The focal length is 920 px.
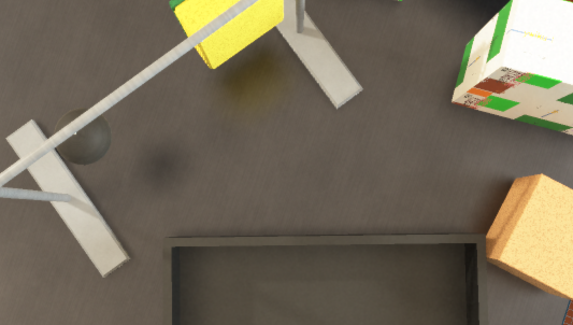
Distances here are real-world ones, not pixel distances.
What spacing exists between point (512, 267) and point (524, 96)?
0.142m

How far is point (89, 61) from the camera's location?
86.8 centimetres

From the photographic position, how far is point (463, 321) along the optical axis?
33.38 inches

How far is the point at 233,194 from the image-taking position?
2.820 ft

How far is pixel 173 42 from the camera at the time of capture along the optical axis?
86.9cm

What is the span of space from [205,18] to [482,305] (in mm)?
350

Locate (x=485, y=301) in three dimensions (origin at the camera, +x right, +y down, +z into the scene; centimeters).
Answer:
(17.0, 11.9, 79.2)

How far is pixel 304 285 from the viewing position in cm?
85.1

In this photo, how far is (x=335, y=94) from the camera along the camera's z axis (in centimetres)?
85.2

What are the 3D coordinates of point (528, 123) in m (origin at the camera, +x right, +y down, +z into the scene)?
(0.225, -0.037, 0.860)

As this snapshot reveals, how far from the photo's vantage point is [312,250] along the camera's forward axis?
0.853 metres

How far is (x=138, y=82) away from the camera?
2.048 ft
